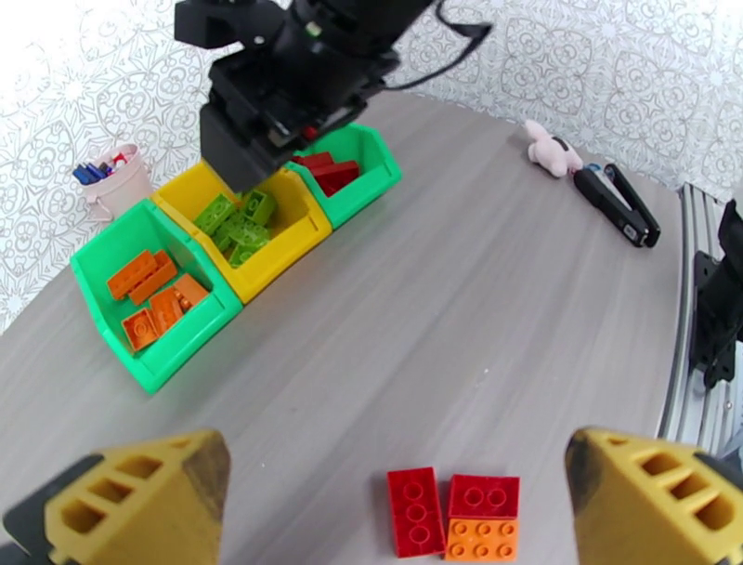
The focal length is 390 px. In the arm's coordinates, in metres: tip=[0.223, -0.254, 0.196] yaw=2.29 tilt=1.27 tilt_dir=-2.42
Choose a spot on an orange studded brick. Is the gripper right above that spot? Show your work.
Orange studded brick: pixel (481, 540)
Going straight down, the gripper lands at: (395, 530)
Gap right in the image ≈ 0.056 m
Gap up in the image ≈ -0.010 m
Image right, in the arm's axes = (cos(yaw), sin(yaw)) = (cos(2.29), sin(2.29)) = (-0.659, 0.752)
Image up, in the arm's axes = (-sin(yaw), cos(yaw)) = (-0.752, -0.659)
Move = gap right × image right + gap up × image up = 0.056 × (-0.659, 0.752) + (-0.010) × (-0.752, -0.659) = (-0.029, 0.049) m
Goal = tip + move = (0.223, -0.254) + (-0.029, 0.049) = (0.194, -0.205) m
Length of the move = √((-0.029)² + 0.049²) = 0.057 m
Lined up (within 0.02 m)? 0.057 ≥ 0.02, so no
